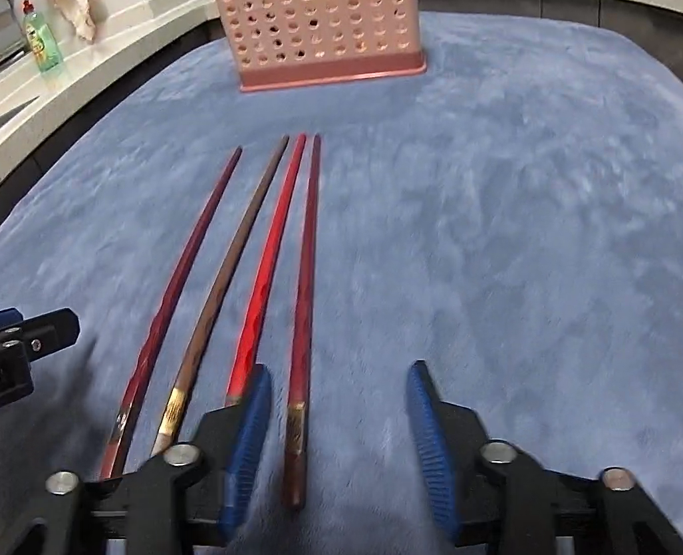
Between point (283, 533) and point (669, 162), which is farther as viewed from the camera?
point (669, 162)

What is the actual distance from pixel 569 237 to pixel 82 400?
0.844 ft

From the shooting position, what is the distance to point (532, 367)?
14.8 centimetres

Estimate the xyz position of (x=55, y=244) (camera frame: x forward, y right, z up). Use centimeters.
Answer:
(26.4, -22.2, 2.5)

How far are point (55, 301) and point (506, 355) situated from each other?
260mm

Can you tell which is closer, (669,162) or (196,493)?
(196,493)

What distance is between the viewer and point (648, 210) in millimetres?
187

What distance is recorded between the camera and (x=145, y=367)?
0.568 ft

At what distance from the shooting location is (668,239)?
171 mm

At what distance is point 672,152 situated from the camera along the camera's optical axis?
219mm

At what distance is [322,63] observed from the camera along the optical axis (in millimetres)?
342

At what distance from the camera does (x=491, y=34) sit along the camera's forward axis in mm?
407

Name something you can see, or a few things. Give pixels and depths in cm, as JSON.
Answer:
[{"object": "blue-grey plush bench", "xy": [571, 260], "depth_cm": 17.7}, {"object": "pink perforated holder", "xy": [318, 10], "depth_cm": 30.2}]

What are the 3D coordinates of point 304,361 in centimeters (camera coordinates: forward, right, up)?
(16.4, -1.5, -3.4)

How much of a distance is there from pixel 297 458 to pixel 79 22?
1.08 meters

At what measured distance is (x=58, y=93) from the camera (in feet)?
1.41

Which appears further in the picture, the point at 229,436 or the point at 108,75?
the point at 108,75

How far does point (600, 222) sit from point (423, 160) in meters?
0.11
